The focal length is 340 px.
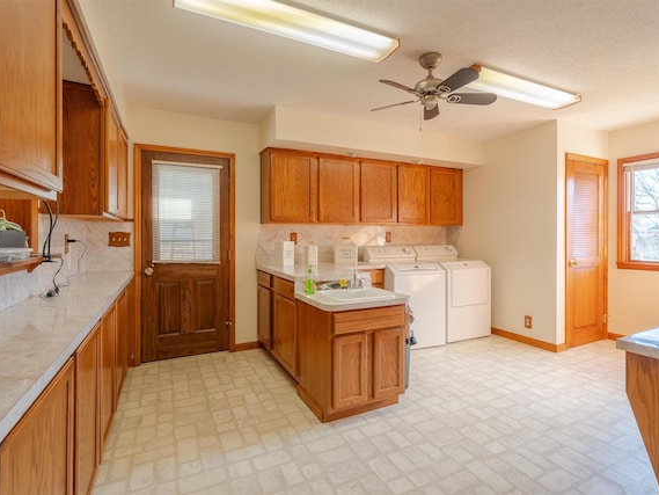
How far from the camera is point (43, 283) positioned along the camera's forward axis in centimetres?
217

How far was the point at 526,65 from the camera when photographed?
2.54m

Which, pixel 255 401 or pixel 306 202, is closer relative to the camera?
pixel 255 401

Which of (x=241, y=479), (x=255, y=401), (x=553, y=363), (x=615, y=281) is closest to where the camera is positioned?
(x=241, y=479)

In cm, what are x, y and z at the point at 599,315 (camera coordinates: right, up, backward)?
(329, -83, -410)

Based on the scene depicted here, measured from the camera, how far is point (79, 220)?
303cm

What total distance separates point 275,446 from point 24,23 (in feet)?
7.36

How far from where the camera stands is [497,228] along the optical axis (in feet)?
14.3

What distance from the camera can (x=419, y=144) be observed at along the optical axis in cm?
410

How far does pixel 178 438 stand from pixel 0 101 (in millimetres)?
2031

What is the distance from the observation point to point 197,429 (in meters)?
2.25

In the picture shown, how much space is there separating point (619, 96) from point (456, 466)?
3450 millimetres

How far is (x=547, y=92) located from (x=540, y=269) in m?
1.90

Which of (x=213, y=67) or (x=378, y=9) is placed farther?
(x=213, y=67)

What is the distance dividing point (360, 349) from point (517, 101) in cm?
271

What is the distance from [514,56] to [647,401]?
7.43ft

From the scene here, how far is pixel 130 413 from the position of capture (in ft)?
7.98

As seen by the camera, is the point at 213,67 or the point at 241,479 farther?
the point at 213,67

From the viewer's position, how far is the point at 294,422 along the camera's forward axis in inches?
91.9

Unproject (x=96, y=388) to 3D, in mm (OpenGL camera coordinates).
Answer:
(-1128, -685, -1632)

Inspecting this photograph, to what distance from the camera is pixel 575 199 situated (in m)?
3.83

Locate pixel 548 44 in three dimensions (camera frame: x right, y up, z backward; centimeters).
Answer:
(146, 136, -225)

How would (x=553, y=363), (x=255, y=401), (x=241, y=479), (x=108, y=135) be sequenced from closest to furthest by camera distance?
(x=241, y=479) < (x=108, y=135) < (x=255, y=401) < (x=553, y=363)
